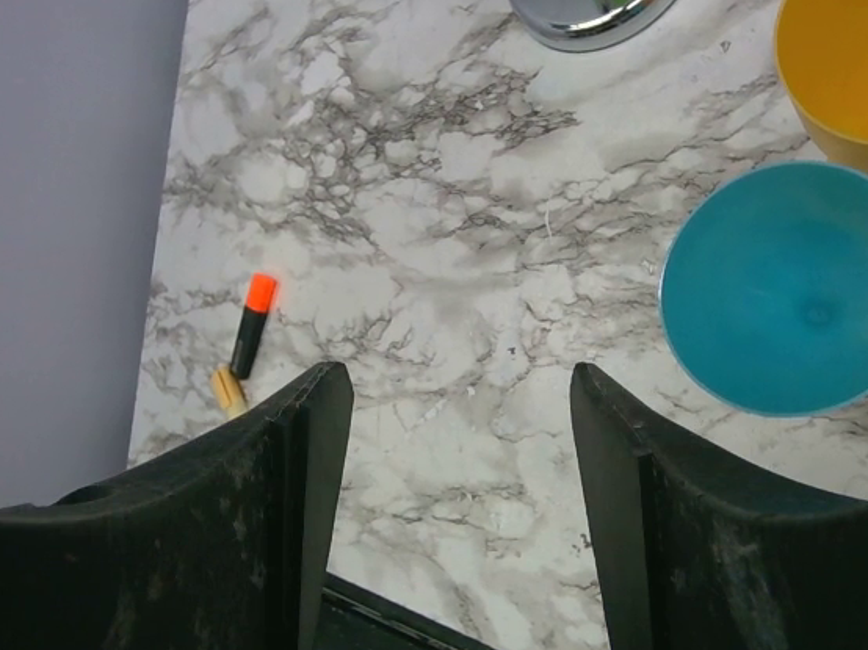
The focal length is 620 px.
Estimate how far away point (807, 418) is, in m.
0.338
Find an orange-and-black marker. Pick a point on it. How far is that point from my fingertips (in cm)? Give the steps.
Where the fingertips would meet: pixel (457, 379), depth ≈ 14.9 cm
Orange-and-black marker: pixel (262, 285), depth ≈ 59.5 cm
Ahead = object depth - fingertip depth = 59.5 - 14.9 = 44.6 cm
Right of the fingertips ≈ -20.6 cm
Down from the fingertips ≈ -3.2 cm
Straight-line distance = √(ahead² + right² + down²) = √(44.6² + (-20.6)² + (-3.2)²) = 49.2 cm
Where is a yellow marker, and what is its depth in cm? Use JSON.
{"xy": [227, 389], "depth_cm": 60.9}
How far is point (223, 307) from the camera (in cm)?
64.9
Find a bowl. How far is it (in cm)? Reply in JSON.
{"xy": [798, 223], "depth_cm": 23.2}
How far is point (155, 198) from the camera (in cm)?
78.1
